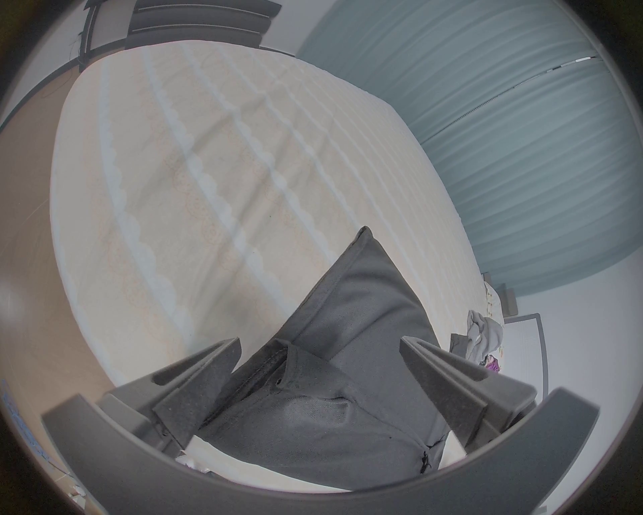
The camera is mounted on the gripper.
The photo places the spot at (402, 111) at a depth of 1053 mm.
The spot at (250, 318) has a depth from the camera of 134 mm.
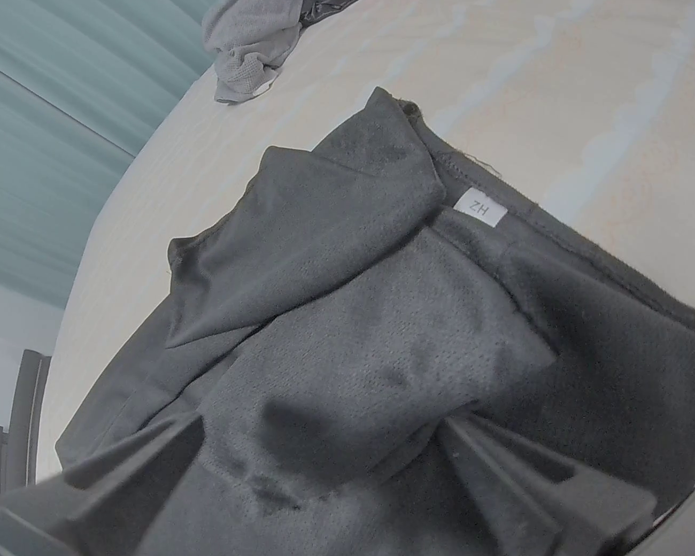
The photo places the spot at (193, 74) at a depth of 1086 mm.
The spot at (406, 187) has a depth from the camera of 124 mm.
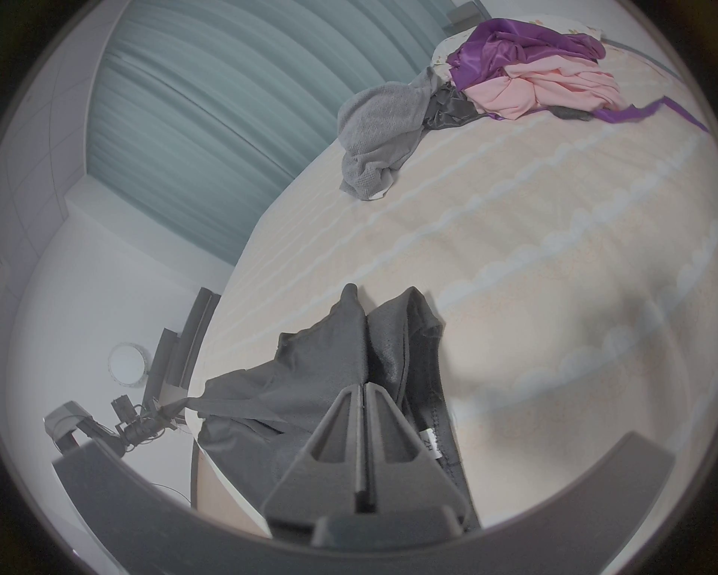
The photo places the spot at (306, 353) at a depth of 193 mm.
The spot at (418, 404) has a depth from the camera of 112 mm.
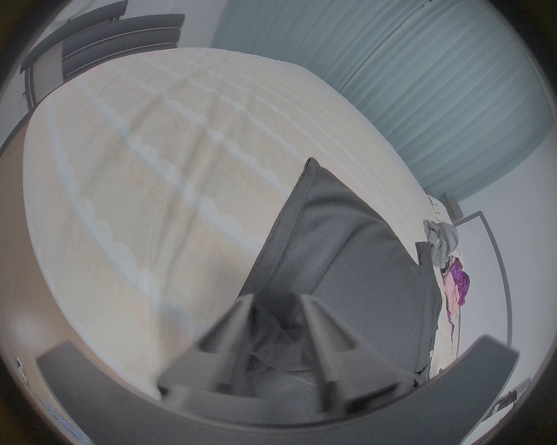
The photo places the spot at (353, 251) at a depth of 179 mm.
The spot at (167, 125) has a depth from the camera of 130 mm.
